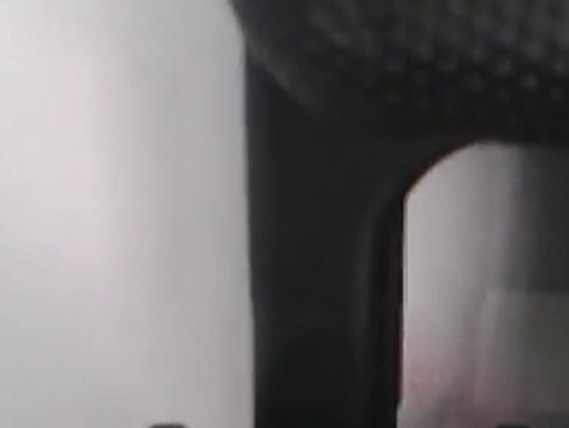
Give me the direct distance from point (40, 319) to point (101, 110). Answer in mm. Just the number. 31
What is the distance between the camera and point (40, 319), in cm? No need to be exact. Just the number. 15
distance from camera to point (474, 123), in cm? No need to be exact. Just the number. 7
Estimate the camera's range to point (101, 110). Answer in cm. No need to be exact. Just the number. 14
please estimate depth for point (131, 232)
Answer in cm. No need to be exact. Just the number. 14
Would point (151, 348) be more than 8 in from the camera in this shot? no
